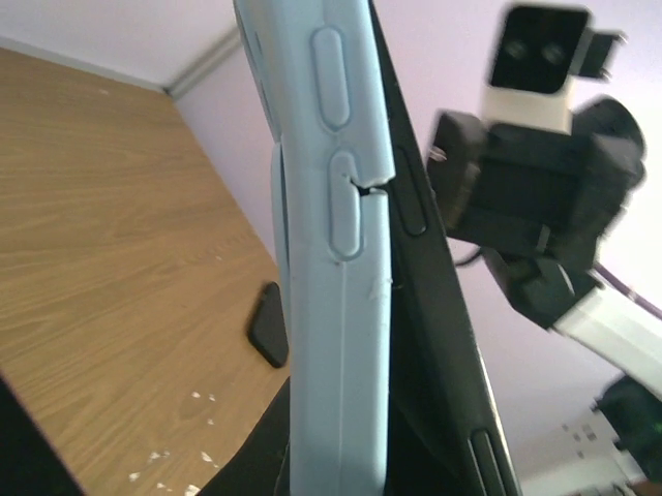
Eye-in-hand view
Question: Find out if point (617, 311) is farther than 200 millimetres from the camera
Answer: yes

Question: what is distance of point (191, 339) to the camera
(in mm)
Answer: Close to 457 millimetres.

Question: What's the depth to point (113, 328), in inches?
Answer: That's 14.8 inches.

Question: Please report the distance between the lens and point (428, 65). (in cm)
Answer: Somewhere near 68.2 centimetres.

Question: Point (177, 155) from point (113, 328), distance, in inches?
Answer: It comes to 13.8 inches.

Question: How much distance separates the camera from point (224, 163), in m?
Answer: Somewhere near 0.790 metres.

